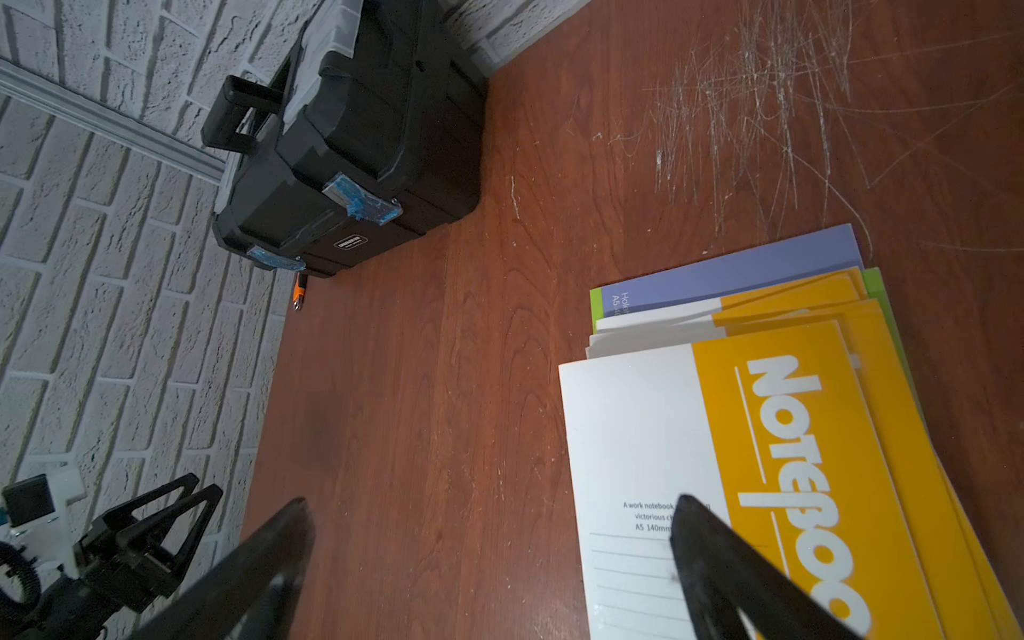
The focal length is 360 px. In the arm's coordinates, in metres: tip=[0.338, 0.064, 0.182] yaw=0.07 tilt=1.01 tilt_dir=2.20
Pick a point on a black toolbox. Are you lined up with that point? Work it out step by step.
Black toolbox: at (354, 166)
Spot straight below the gripper: (665, 483)
Gap right in the picture ≈ -0.202 m
Gap up in the picture ≈ 0.240 m
Picture right, in the arm's axes = (cos(yaw), sin(yaw)) = (cos(0.07), sin(0.07)) = (0.998, 0.070)
Picture up, in the arm's axes = (-sin(yaw), cos(yaw)) = (-0.070, 0.998)
Move = gap right · picture right + gap up · picture up = -0.202 · (0.998, 0.070) + 0.240 · (-0.070, 0.998) = (-0.218, 0.225) m
Goal = tip + move = (0.338, 0.064) + (-0.218, 0.225) = (0.120, 0.289) m
Length of the move = √((-0.218)² + 0.225²) = 0.313 m
Lined up (within 0.02 m)? 0.313 ≥ 0.02, so no
